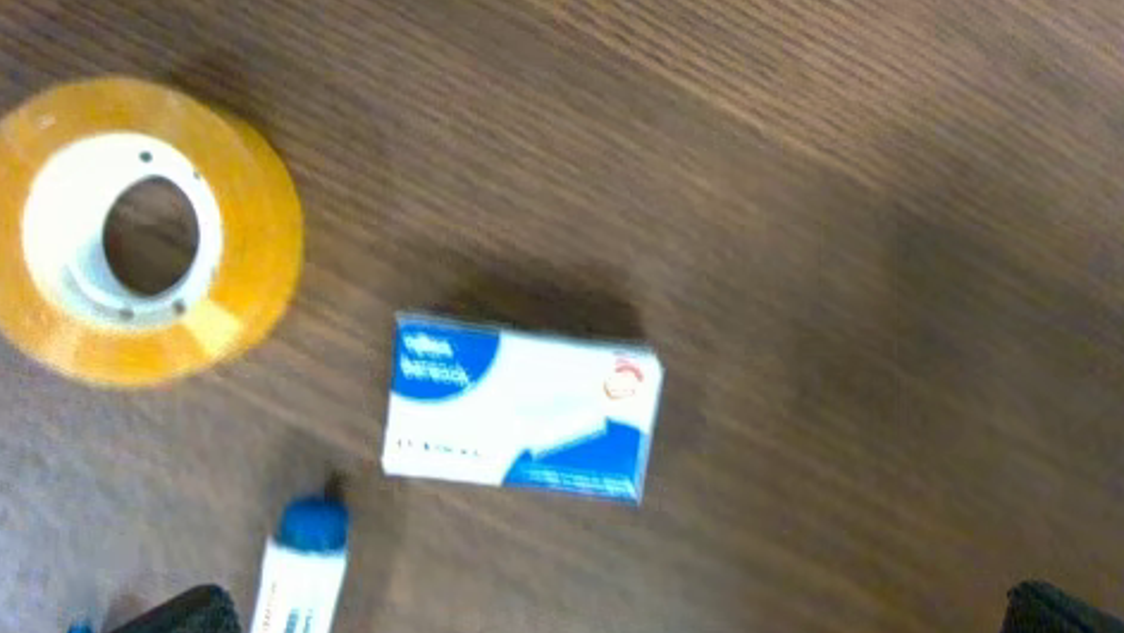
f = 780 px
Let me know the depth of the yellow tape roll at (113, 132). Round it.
~0.14 meters
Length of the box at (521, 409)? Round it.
~0.05 meters
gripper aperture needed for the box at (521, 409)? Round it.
~0.03 meters
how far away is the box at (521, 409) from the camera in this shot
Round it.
~0.15 meters
